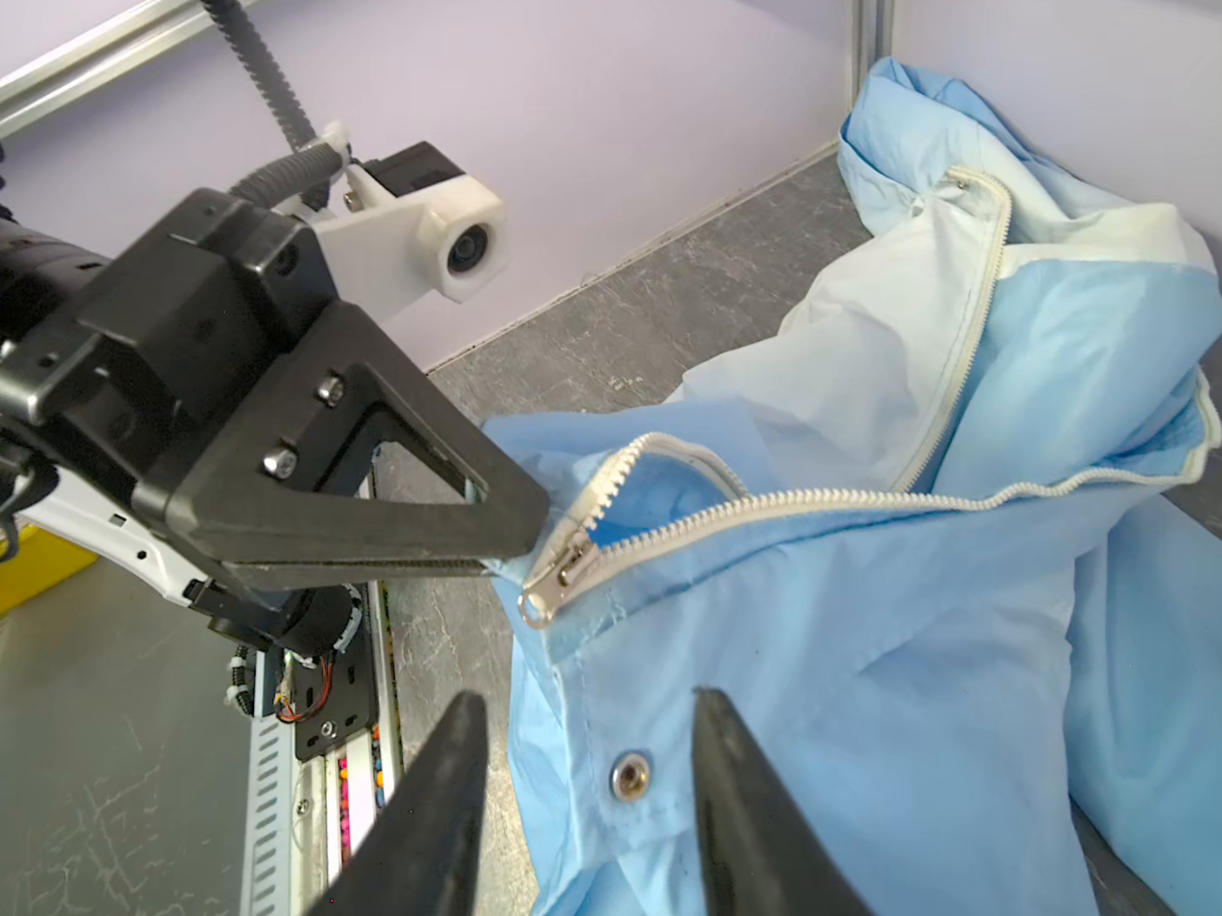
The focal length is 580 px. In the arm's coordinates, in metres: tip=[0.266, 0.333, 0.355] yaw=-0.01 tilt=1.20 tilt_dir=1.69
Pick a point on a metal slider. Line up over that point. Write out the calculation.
Metal slider: at (563, 577)
Spot straight below the gripper: (763, 866)
Offset right in the image ≈ -0.015 m
Offset up in the image ≈ 0.039 m
Image right, in the arm's axes = (cos(yaw), sin(yaw)) = (cos(-0.01), sin(-0.01)) = (1.000, -0.010)
Image up, in the arm's axes = (-sin(yaw), cos(yaw)) = (0.010, 1.000)
Move = offset right * image right + offset up * image up = -0.015 * (1.000, -0.010) + 0.039 * (0.010, 1.000) = (-0.015, 0.039) m
Target = tip + move = (0.266, 0.333) + (-0.015, 0.039) = (0.251, 0.372) m
Distance to move = sqrt((-0.015)^2 + 0.039^2) = 0.042 m
Lined up before moving (within 0.02 m)? 0.042 >= 0.02, so no
